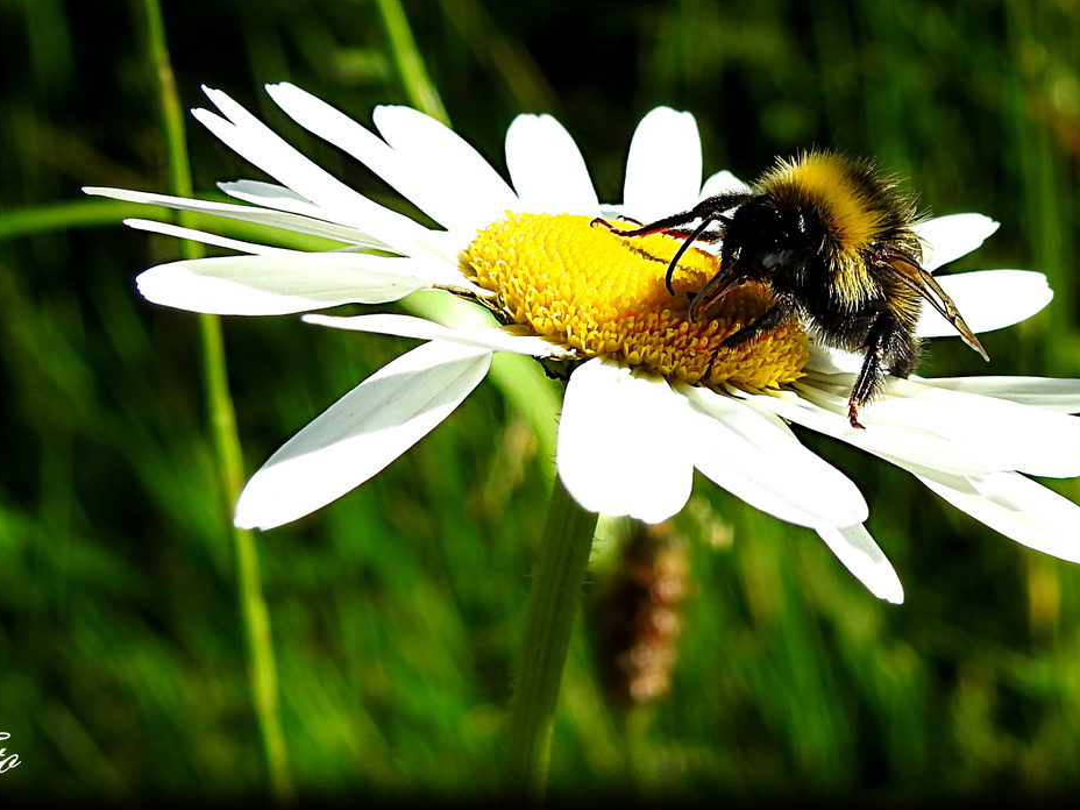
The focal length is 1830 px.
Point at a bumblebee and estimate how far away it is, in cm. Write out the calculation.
Pixel: (822, 262)
Edge pixels: (608, 226), (987, 356)
Size in the image = sqrt((987 - 608)^2 + (356 - 226)^2) = 401 px
Actual size ≈ 1.9 cm
Distance = focal length * actual size / size in the image = 1830 * 1.9 / 401 = 8.7 cm
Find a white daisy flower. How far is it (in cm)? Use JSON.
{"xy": [615, 341], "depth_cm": 8.1}
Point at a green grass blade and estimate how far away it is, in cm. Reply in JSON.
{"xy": [220, 399], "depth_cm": 8.7}
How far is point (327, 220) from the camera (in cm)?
8.2
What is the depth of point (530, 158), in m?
0.10
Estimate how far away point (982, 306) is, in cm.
9.3
